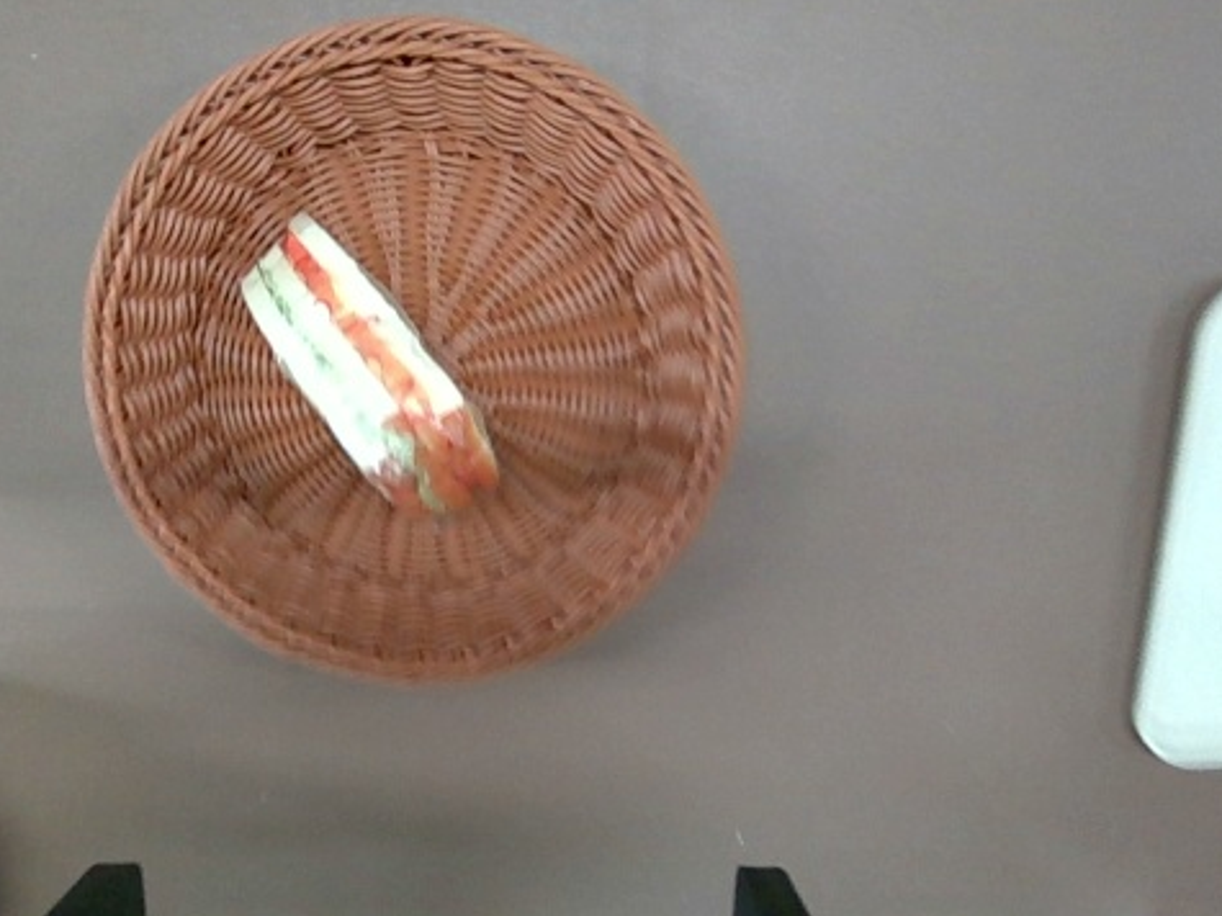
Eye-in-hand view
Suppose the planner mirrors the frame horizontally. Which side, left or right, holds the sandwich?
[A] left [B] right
B

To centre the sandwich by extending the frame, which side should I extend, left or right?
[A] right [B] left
B

